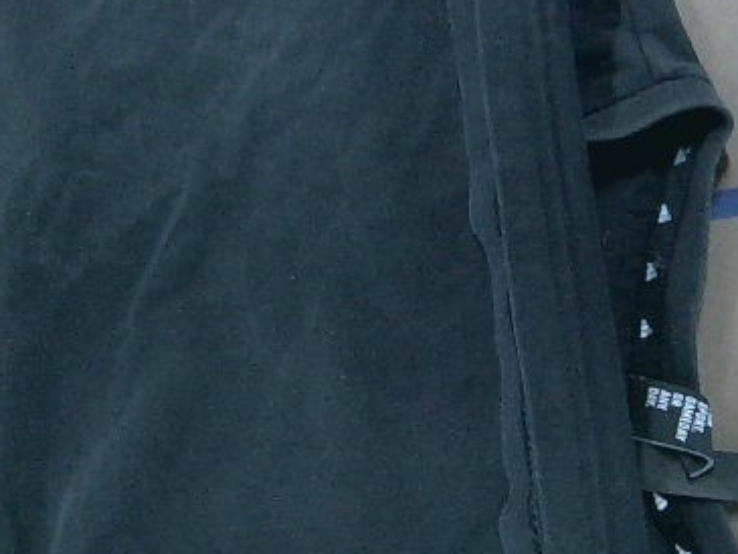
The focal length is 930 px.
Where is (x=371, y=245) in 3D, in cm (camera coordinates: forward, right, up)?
(36.4, 0.1, 1.2)

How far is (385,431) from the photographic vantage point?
1.147 ft

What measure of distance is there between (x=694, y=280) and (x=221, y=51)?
0.739 feet

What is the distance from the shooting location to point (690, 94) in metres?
0.308

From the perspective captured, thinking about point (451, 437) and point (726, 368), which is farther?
point (451, 437)

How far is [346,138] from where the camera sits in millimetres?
379

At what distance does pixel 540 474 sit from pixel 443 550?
0.057 metres

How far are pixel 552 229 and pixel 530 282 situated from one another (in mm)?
20

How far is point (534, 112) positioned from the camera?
0.324 metres

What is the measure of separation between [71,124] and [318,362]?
17.2 centimetres

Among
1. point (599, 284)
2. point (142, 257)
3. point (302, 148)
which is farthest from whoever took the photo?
point (142, 257)

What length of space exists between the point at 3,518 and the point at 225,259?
161 mm

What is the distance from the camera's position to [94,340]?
0.425 metres

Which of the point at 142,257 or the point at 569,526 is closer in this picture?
the point at 569,526

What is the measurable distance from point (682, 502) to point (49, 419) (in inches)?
10.99

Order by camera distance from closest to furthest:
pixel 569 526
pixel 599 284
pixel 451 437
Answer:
pixel 569 526
pixel 599 284
pixel 451 437

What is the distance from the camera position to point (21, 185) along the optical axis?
0.458 m

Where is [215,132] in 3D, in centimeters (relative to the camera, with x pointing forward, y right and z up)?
(40.8, -6.4, 6.0)

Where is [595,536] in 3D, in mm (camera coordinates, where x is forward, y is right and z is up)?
(293, 73, -84)

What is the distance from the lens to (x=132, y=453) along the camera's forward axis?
1.328 ft

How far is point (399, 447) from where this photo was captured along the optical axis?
13.62 inches

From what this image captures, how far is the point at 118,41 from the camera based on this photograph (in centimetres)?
44.4

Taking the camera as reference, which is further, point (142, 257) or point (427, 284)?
point (142, 257)
